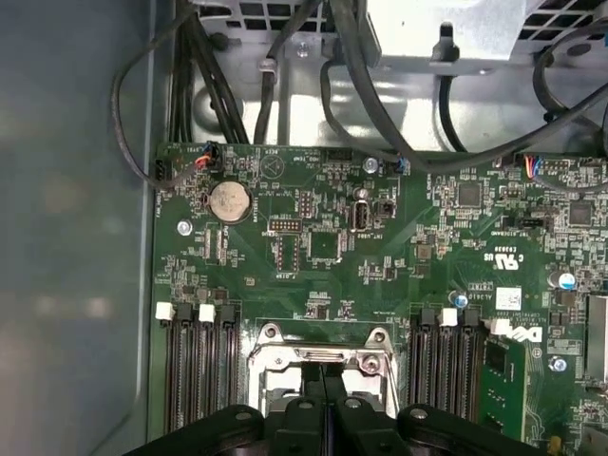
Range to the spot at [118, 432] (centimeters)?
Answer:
~16.9 cm.
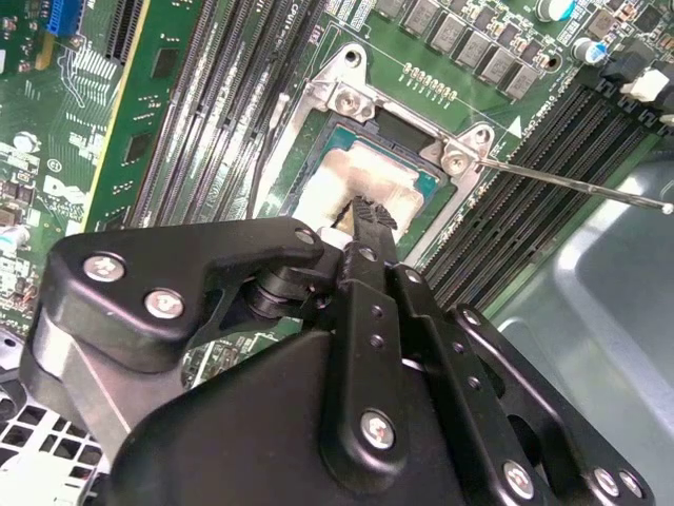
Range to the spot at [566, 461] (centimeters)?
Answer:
~8.5 cm.
